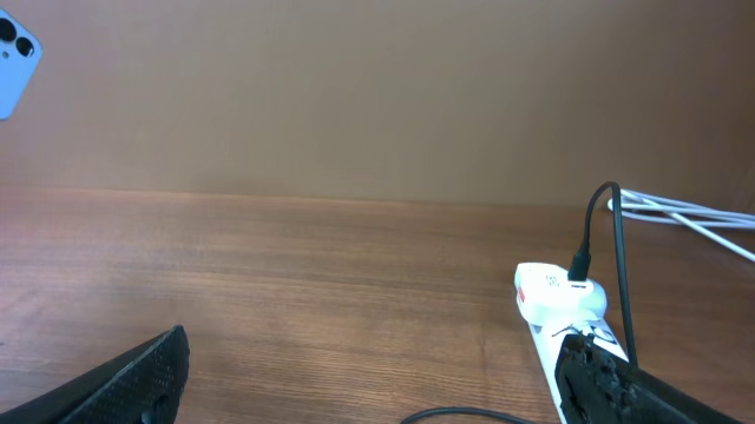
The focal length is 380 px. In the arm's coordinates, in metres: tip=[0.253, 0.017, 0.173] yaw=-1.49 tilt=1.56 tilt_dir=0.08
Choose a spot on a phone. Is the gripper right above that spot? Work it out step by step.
Phone: pixel (19, 42)
Where the gripper would land: below the image
Gap right in the image ≈ -0.221 m
Gap up in the image ≈ 0.183 m
Image right, in the arm's axes = (cos(yaw), sin(yaw)) = (cos(-1.49), sin(-1.49)) = (0.081, -0.997)
Image up, in the arm's axes = (-sin(yaw), cos(yaw)) = (0.997, 0.081)
Move = gap right × image right + gap up × image up = -0.221 × (0.081, -0.997) + 0.183 × (0.997, 0.081) = (0.165, 0.235) m
New position = tip + move = (0.253, 0.017) + (0.165, 0.235) = (0.418, 0.252) m
Distance to move = √(0.165² + 0.235²) = 0.287 m
Lined up (within 0.02 m)? 0.287 ≥ 0.02, so no
